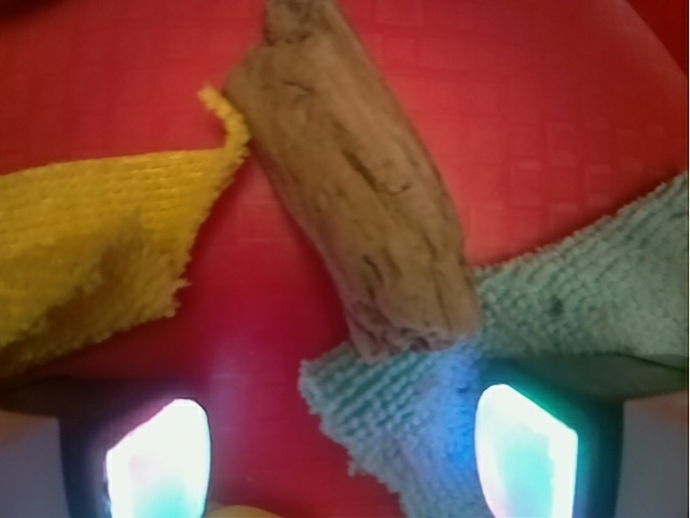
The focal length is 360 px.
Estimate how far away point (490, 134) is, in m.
0.069
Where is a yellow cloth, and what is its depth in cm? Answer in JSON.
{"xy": [92, 243], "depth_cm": 5.9}
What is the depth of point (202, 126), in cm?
6.5
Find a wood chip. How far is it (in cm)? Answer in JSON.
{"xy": [361, 194], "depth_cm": 5.0}
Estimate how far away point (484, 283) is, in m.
0.065
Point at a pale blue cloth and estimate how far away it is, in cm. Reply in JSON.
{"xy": [561, 325], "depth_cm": 6.4}
